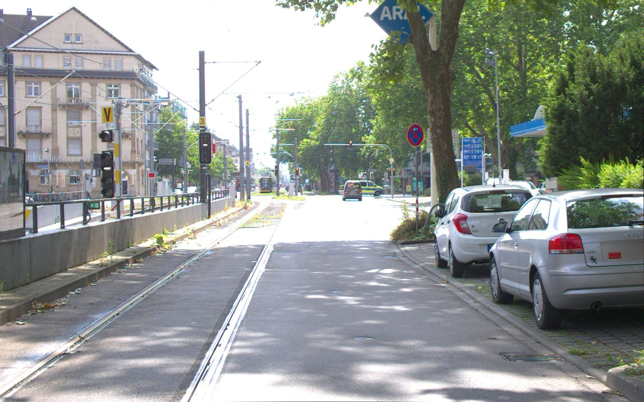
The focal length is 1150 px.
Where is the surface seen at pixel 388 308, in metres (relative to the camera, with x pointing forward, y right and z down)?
(14.06, 0.84, 1.36)

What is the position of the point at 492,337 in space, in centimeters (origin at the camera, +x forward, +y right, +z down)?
(1152, 174, 141)

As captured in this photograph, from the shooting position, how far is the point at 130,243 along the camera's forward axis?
24.4m

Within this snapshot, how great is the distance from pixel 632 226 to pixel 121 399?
5773 millimetres

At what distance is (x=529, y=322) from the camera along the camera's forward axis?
41.6 ft

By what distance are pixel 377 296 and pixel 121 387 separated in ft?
24.1

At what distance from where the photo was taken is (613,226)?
11801mm

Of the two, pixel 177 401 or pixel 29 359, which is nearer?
pixel 177 401

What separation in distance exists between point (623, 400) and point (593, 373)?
1284 millimetres

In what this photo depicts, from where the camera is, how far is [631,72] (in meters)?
39.6

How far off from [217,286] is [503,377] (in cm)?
857

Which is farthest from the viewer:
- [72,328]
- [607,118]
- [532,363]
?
[607,118]

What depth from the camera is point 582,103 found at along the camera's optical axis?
40.5 m

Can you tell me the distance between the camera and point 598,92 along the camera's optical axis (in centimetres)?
4016

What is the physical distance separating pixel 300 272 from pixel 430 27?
40.2 ft

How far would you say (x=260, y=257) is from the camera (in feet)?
79.5

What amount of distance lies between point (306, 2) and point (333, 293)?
56.4ft

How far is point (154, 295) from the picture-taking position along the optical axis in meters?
16.1

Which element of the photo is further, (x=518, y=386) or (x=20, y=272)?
(x=20, y=272)

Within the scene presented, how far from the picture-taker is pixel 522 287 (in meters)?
13.4

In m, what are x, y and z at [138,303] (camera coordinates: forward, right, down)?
(14.95, -2.36, 1.38)

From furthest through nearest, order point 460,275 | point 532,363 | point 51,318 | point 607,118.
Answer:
point 607,118, point 460,275, point 51,318, point 532,363

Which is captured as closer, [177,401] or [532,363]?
[177,401]
